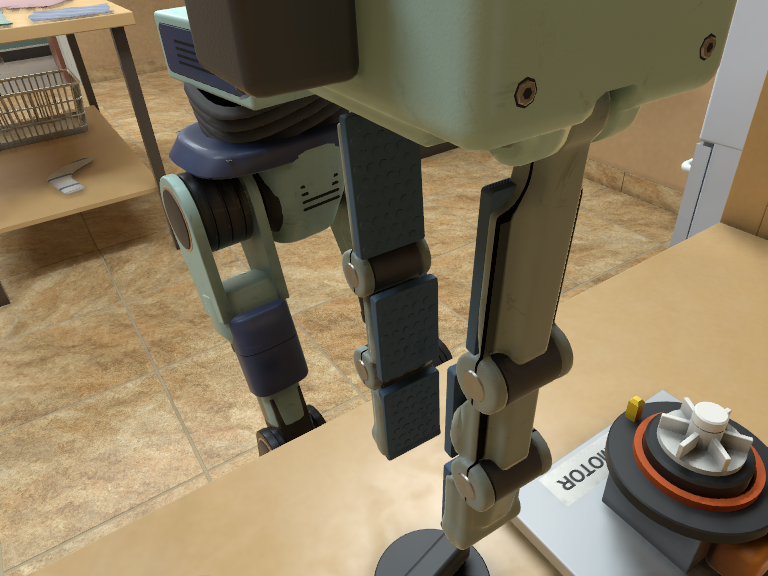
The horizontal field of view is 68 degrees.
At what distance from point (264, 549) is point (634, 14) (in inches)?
12.55

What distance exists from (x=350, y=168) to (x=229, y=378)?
64.33 inches

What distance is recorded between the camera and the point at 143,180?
227.6cm

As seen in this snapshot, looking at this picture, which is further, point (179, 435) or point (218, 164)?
point (179, 435)

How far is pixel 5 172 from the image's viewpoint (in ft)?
7.97

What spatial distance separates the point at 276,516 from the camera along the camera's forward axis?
1.106 feet

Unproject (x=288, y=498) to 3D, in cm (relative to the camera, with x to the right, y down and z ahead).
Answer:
(-5.8, 12.8, 34.7)

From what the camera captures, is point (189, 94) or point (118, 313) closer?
point (189, 94)

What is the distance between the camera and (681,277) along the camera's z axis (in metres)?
0.52

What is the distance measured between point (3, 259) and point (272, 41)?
277.4 cm

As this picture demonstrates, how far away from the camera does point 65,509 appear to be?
53.27 inches

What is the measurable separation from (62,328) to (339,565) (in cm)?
196.5

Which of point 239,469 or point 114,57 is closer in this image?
point 239,469

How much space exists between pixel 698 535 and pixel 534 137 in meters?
0.25

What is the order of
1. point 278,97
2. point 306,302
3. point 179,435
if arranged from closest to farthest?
1. point 278,97
2. point 179,435
3. point 306,302

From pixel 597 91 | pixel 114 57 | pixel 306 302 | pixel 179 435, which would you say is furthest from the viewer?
pixel 114 57

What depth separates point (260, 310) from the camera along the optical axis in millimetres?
763

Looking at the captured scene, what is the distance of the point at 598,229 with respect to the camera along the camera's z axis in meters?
2.32

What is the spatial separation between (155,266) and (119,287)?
168 mm

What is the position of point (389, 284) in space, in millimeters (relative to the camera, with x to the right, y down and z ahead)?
(2, -1, 184)

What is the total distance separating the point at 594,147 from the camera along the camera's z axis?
2640 mm

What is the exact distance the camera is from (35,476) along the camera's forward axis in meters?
1.44

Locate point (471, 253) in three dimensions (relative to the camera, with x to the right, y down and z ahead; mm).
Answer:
(341, -134, 2220)
